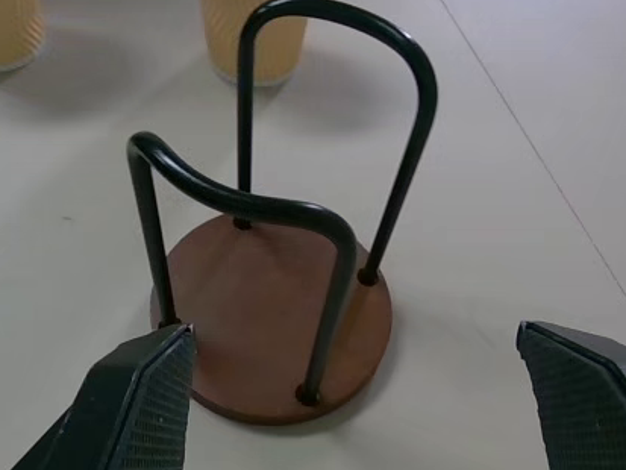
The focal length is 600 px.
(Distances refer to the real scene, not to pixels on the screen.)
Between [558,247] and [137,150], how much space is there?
0.232m

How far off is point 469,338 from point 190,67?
0.222m

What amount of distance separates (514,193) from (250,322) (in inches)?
6.56

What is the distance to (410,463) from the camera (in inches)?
9.05

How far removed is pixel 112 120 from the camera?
32.6cm

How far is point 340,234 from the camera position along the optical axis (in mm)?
148

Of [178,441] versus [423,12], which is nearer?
[178,441]

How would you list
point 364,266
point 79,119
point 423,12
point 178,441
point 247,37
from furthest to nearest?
point 423,12 → point 79,119 → point 364,266 → point 247,37 → point 178,441

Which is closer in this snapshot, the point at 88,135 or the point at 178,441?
the point at 178,441

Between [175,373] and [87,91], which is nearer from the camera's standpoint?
[175,373]

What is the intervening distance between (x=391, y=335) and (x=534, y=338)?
0.166 meters

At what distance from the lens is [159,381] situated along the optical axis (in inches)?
3.16

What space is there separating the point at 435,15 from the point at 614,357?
0.376 m

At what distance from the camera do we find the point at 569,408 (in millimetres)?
86

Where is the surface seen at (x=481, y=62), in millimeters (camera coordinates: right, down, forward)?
(107, -109, 393)

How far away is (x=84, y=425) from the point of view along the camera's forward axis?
67 mm

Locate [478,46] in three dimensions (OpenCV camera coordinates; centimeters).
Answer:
(10.7, -12.2, 40.2)

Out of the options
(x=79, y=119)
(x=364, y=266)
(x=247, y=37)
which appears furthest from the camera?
(x=79, y=119)

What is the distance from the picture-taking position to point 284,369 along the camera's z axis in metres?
0.241

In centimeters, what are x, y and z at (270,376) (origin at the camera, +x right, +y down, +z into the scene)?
(-1.7, 5.7, 23.8)

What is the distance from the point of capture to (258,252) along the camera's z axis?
27.4 cm

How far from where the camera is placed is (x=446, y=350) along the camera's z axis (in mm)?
263

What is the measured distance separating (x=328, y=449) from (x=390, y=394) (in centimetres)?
3.6
